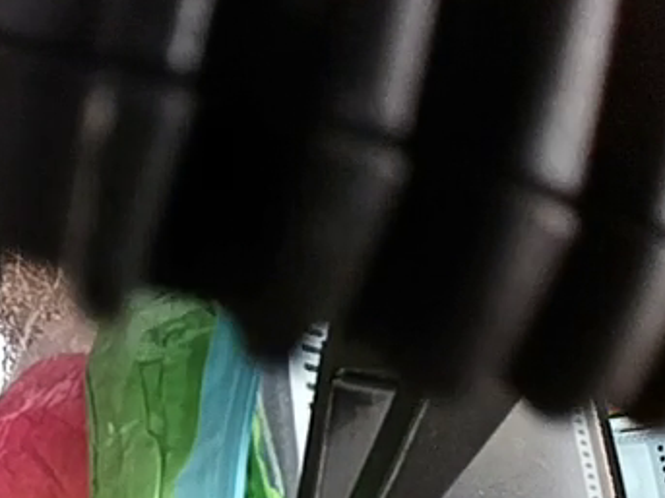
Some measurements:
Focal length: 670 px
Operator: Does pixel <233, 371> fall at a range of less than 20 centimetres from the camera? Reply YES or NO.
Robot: YES
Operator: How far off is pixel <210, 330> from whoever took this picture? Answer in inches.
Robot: Approx. 4.9 inches
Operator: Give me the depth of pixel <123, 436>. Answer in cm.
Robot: Approx. 12.0 centimetres
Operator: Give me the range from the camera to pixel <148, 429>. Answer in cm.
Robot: Approx. 11.8 centimetres
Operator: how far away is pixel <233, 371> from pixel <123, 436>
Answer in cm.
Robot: Approx. 2.6 centimetres
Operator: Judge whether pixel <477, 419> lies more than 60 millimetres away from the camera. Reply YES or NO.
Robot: YES
